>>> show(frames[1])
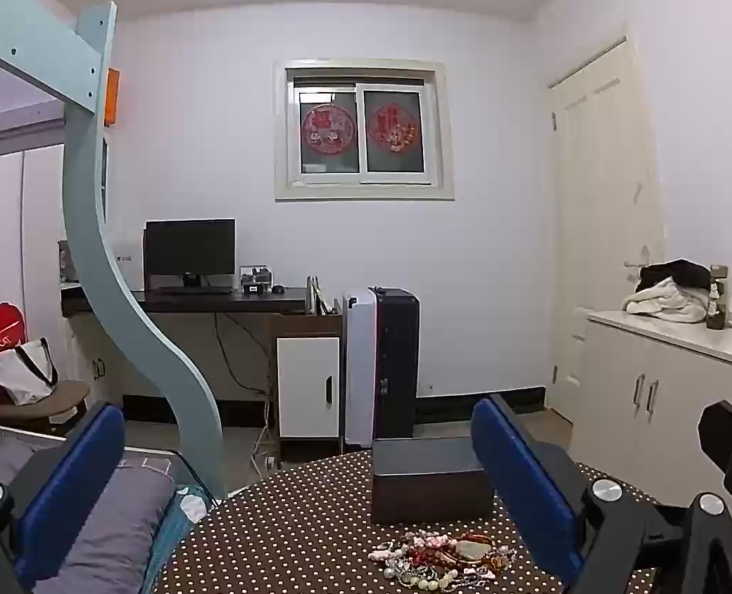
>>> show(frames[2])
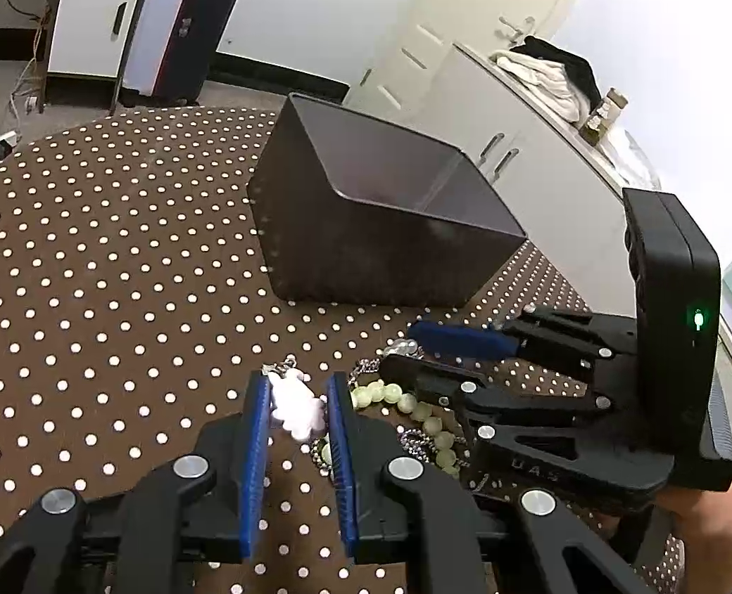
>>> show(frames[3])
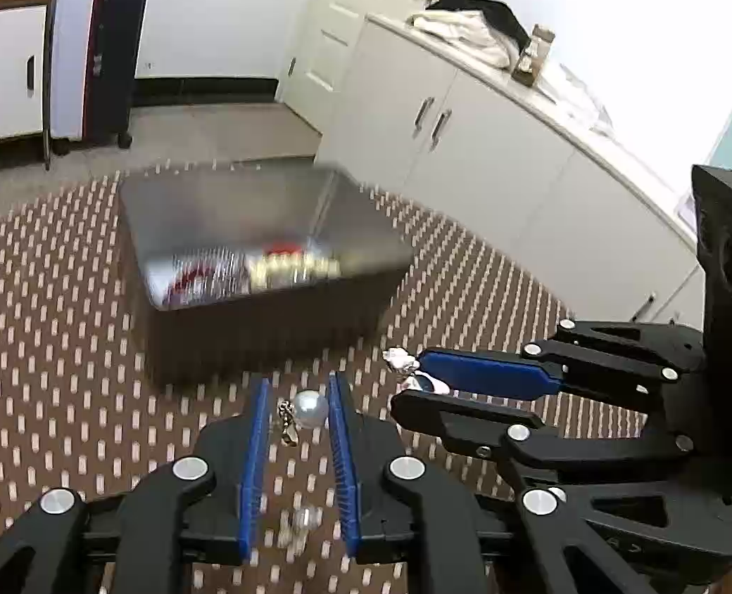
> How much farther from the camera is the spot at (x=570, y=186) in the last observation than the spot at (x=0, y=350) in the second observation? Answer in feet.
2.5
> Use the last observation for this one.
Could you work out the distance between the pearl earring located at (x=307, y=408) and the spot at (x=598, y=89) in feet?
4.8
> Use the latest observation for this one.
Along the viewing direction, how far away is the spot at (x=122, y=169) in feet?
4.5
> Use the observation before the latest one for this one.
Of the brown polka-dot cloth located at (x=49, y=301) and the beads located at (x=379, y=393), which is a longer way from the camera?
beads
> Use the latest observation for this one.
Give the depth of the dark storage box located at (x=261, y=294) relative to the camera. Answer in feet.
0.6
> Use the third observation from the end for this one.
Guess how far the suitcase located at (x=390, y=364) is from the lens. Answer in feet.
6.3
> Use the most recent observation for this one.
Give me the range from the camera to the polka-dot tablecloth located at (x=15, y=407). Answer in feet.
0.5
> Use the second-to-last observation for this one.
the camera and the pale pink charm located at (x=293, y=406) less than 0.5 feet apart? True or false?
True.
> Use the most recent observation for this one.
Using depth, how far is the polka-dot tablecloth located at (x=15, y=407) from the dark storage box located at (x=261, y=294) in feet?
0.4
